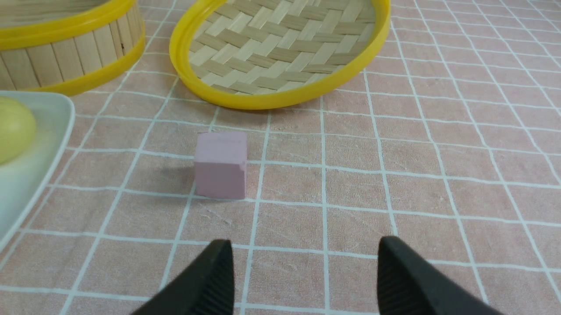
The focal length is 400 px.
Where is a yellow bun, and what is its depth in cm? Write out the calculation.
Position in the image: (13, 129)
Edge pixels: (18, 101), (18, 155)
Size in the image = 155 - 101 = 54 px
Physical size ≈ 4.0 cm
Distance from the camera = focal length * physical size / size in the image = 400 * 4.0 / 54 = 29.6 cm
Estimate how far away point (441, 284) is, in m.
0.09
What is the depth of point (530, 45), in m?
0.50
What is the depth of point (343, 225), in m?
0.28
